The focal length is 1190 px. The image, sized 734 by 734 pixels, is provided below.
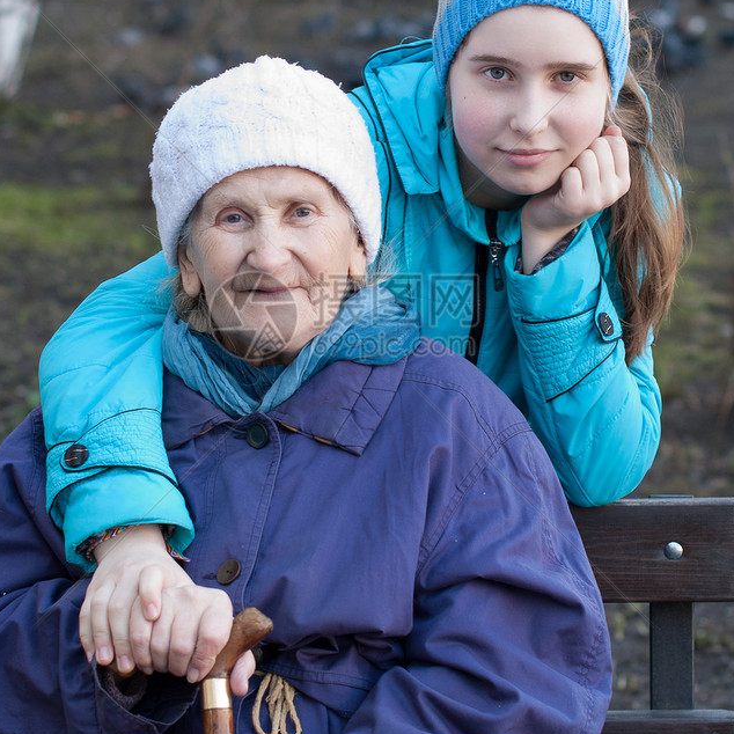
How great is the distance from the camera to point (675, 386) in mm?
5520

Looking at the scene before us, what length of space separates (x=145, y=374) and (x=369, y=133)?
630 millimetres

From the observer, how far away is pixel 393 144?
2240 mm

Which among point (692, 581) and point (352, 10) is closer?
point (692, 581)

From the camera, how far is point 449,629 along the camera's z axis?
1841 millimetres

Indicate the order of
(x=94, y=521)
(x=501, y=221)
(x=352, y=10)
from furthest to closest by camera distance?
(x=352, y=10) > (x=501, y=221) > (x=94, y=521)

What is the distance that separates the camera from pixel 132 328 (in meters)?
2.16

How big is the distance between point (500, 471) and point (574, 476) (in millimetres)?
315

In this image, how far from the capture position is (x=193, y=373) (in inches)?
79.9

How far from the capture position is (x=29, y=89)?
12.2m

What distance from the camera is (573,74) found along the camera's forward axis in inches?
80.9

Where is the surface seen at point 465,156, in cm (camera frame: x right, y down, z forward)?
(18, -38, 217)

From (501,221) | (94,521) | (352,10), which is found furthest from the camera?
(352,10)

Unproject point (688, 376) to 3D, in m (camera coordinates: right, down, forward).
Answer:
(1.51, 0.04, 5.64)

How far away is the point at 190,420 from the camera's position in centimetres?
202

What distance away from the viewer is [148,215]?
8.10 m

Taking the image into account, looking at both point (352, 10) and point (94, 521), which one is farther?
point (352, 10)

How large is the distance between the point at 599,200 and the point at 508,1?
0.37 metres

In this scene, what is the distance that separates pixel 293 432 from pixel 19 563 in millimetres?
503

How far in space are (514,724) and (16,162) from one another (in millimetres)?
8746

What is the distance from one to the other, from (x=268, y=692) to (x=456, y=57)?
114 centimetres

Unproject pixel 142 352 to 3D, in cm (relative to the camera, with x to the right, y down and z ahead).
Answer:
(-39, -3, 207)

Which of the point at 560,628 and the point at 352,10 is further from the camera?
the point at 352,10
